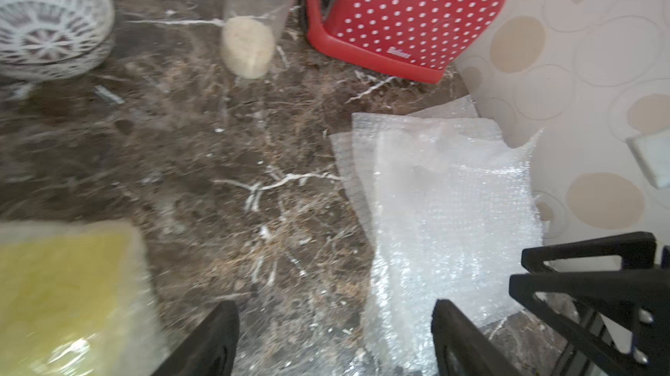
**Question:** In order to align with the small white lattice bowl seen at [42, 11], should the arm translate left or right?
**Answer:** Left.

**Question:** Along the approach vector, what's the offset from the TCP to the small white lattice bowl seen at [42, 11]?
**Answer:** 21.0 cm.

